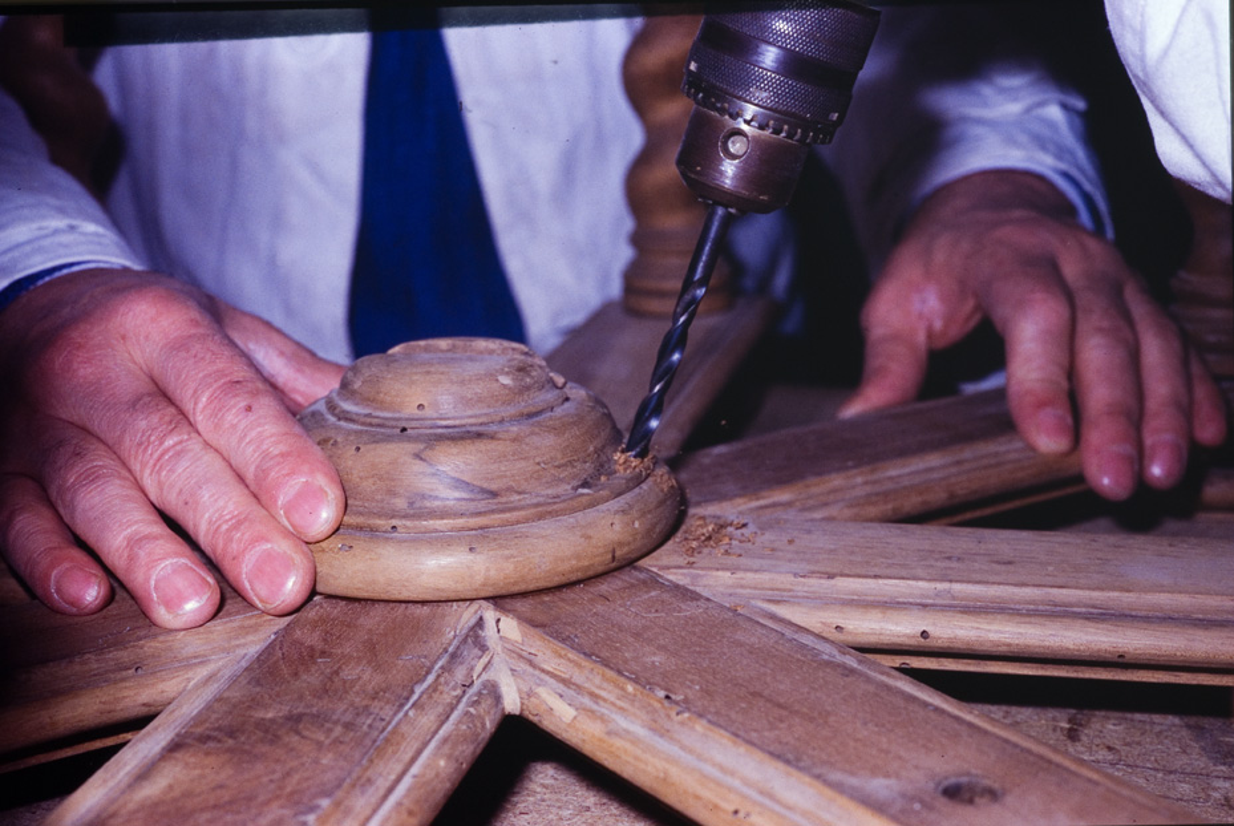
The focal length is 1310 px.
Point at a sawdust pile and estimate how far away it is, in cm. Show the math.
Location: (712, 537)
Opposite edges: (676, 541), (752, 534)
Size in the image = sqrt((752 - 676)**2 + (541 - 534)**2) = 76 px
True size ~ 2.4 cm
Depth = focal length * true size / size in the image = 1310 * 2.4 / 76 = 41.4 cm
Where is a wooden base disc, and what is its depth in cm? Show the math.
Location: (478, 477)
Opposite edges: (306, 426), (678, 503)
Size in the image = sqrt((678 - 306)**2 + (503 - 426)**2) = 380 px
True size ~ 11.1 cm
Depth = focal length * true size / size in the image = 1310 * 11.1 / 380 = 38.3 cm
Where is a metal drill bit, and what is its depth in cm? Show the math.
Location: (679, 328)
Opposite edges: (634, 456), (721, 206)
Size in the image = sqrt((721 - 634)**2 + (456 - 206)**2) = 265 px
True size ~ 8.0 cm
Depth = focal length * true size / size in the image = 1310 * 8.0 / 265 = 39.5 cm
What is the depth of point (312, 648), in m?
0.352
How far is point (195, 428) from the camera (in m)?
0.405
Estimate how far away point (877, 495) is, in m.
0.467
